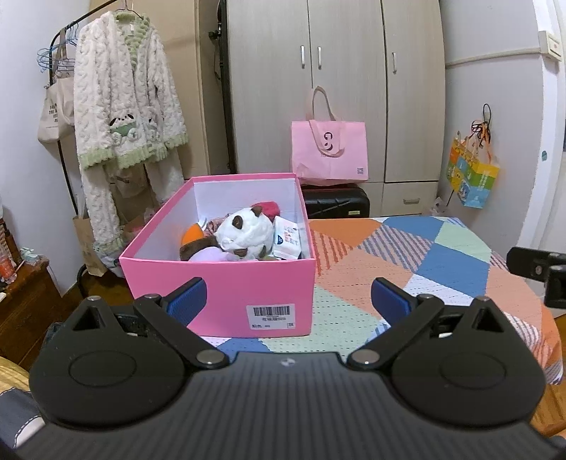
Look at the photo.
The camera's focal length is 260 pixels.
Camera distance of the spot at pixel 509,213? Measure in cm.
Its depth is about 71.5 cm.
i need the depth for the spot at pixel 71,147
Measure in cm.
It's about 102.7 cm away.
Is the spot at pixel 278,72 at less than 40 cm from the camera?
no
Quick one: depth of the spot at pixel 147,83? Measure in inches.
Roughly 35.2 in.
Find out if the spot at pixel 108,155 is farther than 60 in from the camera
no
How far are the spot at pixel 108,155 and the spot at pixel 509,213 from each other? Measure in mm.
They're about 1428 mm apart.
